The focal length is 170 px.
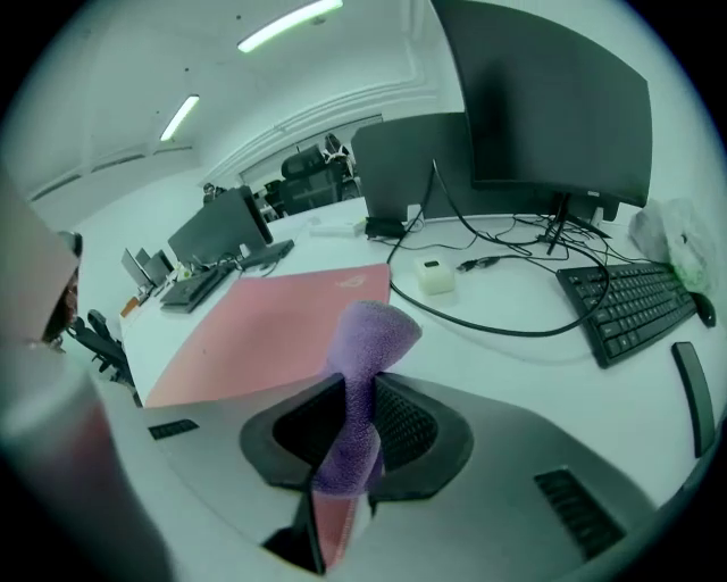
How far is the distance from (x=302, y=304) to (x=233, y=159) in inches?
172.55

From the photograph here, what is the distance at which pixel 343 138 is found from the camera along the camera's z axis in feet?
8.653

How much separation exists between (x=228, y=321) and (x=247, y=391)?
194 millimetres

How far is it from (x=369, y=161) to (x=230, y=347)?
46.9 centimetres

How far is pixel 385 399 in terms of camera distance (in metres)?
0.086

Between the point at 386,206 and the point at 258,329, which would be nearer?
the point at 258,329

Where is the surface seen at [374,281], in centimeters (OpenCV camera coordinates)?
(2.2, -1.1, 28.5)

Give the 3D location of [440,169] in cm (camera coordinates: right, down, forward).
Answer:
(17.4, -26.1, 31.7)

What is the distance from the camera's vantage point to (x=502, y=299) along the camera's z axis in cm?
18.9

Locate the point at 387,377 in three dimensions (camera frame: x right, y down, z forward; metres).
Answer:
(0.016, 0.054, 0.095)

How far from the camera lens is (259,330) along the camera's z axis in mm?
261

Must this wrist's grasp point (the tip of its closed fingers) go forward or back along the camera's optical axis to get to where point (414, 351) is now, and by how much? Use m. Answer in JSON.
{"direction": "forward", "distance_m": 0.069}

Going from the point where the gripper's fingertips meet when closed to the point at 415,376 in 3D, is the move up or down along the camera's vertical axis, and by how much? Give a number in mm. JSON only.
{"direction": "down", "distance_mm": 34}

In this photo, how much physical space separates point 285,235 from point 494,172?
2.426ft

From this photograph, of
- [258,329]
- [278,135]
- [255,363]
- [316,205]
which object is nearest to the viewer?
[255,363]

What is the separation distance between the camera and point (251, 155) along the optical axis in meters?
2.693

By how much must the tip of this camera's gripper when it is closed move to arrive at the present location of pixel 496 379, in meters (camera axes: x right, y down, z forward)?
(0.135, 0.033, 0.019)

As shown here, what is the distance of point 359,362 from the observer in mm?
99

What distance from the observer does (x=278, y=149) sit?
2.826 m

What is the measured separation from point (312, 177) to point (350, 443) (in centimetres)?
130.3

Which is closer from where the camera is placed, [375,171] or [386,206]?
[375,171]

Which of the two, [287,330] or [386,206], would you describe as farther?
[386,206]

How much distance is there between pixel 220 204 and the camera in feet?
1.556

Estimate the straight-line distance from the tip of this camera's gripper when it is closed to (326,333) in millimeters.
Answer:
124

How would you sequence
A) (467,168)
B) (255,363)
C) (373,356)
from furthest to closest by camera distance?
(467,168) → (255,363) → (373,356)

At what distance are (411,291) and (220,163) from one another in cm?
458.7

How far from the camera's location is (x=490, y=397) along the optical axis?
0.383ft
